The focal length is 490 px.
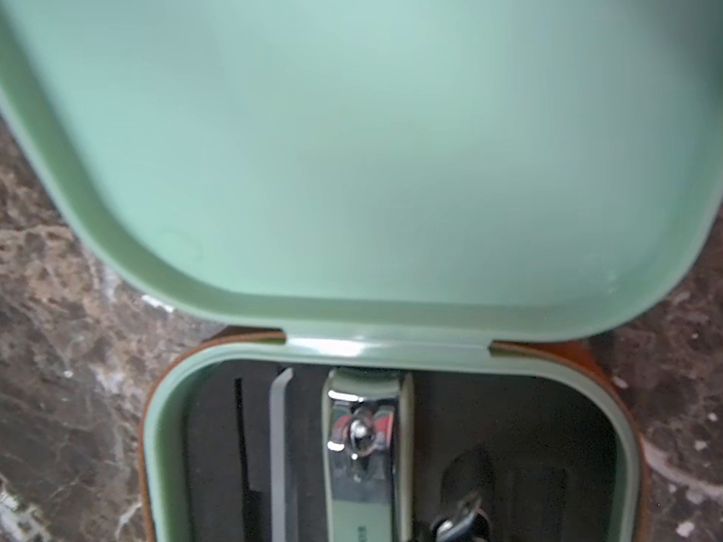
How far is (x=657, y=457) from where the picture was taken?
0.364 feet

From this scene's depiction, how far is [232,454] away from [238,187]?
6.1 cm

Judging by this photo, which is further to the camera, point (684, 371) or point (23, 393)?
point (23, 393)

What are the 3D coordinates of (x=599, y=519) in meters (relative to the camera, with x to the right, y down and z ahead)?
(0.051, 0.050, 0.098)

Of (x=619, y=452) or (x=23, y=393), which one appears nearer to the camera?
(x=619, y=452)

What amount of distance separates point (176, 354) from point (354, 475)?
58 millimetres

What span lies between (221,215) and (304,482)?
5.7 cm

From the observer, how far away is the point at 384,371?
0.10 meters

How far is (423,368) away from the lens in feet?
0.32

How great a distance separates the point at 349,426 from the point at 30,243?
92mm

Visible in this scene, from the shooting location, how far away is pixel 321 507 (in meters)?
0.11

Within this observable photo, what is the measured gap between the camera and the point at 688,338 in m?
0.10

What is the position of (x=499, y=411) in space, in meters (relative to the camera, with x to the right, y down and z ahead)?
(0.028, 0.027, 0.097)

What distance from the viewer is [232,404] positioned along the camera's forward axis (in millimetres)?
109

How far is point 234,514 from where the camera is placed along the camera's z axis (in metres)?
0.12

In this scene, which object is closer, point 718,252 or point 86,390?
point 718,252

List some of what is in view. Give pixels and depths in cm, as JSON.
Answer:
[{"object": "dark insert", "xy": [524, 426], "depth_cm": 9.7}, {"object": "lid", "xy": [349, 61], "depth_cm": 6.2}, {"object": "open case", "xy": [163, 518], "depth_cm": 12.1}, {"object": "big clipper", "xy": [365, 518], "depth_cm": 10.5}]

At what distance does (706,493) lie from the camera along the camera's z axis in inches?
4.32
